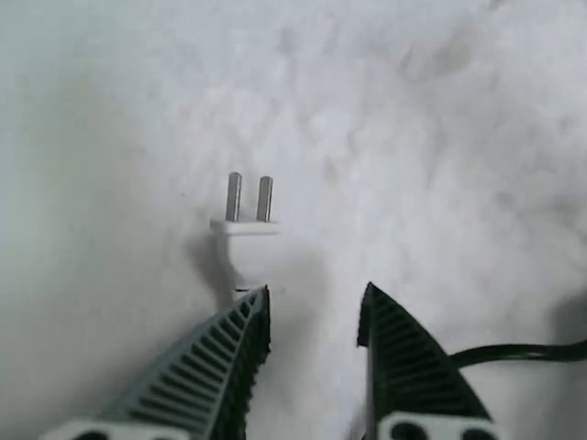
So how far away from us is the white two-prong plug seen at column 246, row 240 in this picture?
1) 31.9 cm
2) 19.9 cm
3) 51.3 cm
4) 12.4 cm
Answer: 4
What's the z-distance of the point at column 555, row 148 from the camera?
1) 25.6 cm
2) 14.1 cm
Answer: 2
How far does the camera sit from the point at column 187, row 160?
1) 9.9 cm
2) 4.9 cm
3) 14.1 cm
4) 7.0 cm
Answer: 3
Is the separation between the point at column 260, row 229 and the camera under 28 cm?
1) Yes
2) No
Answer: 1
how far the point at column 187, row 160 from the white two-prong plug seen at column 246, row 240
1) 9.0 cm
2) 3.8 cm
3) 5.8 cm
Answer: 2
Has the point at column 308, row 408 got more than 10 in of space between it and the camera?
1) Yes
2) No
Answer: 2
